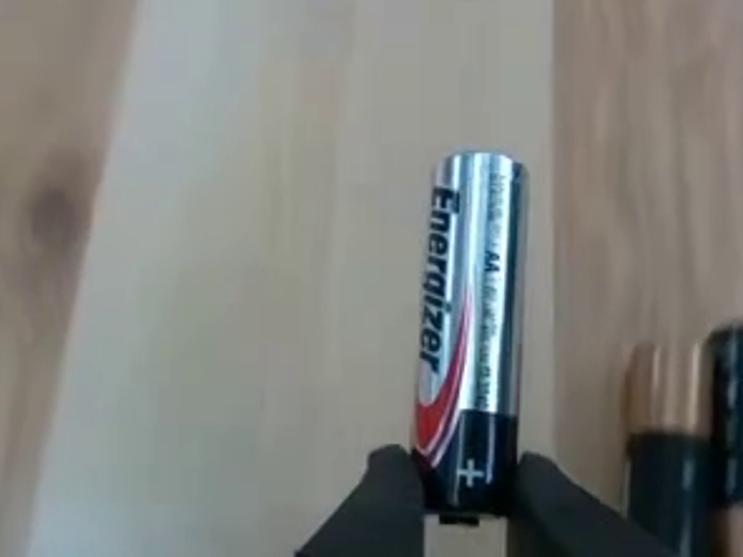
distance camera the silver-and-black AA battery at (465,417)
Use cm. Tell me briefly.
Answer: I'd estimate 10.0 cm.
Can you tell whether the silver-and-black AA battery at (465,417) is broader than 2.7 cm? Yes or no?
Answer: no
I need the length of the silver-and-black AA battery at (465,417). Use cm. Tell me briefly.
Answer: I make the silver-and-black AA battery at (465,417) about 4.9 cm.
